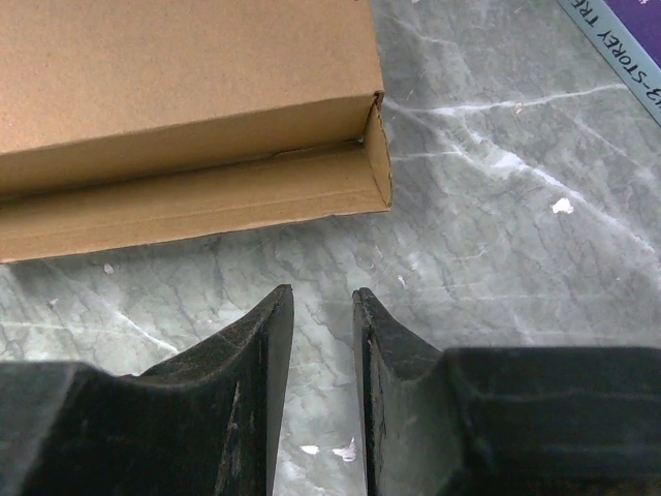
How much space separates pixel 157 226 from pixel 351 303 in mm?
85

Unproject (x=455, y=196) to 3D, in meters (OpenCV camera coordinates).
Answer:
(0.053, -0.022, 0.182)

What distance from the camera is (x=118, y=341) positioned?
17.5 cm

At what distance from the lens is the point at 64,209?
154 mm

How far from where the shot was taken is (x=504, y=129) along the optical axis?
184 mm

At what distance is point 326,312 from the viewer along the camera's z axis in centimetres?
17.9

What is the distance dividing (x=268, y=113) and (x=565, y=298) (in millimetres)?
152

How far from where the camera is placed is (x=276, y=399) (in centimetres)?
11.9

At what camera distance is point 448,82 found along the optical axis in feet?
0.601

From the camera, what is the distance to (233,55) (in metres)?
0.127

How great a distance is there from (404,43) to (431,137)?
0.146 ft

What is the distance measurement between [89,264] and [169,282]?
0.118ft

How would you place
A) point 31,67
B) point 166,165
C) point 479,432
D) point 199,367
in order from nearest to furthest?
1. point 479,432
2. point 199,367
3. point 31,67
4. point 166,165

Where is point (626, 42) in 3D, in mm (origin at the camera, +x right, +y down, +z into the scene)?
(123, -86, 172)

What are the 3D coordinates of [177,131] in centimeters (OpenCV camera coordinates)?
(-5.2, -3.6, 13.0)

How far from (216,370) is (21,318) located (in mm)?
153

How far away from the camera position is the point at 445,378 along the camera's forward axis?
37mm

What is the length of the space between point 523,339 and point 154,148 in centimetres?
17.1

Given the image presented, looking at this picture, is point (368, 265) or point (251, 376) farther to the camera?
point (368, 265)

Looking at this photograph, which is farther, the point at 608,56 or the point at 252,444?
the point at 608,56

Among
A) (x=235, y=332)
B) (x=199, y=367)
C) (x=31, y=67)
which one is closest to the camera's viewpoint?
(x=199, y=367)

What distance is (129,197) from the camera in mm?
155

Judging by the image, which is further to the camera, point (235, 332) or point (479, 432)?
point (235, 332)
